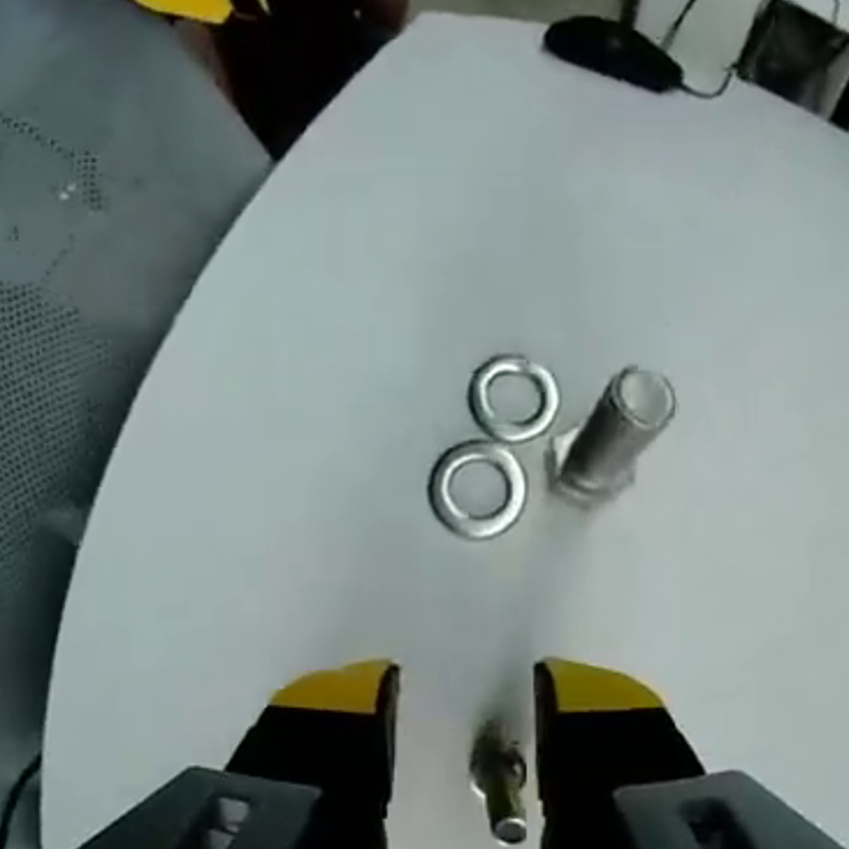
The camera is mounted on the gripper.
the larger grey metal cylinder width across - 1.9 centimetres
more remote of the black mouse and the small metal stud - The black mouse
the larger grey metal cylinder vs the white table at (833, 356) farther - The white table
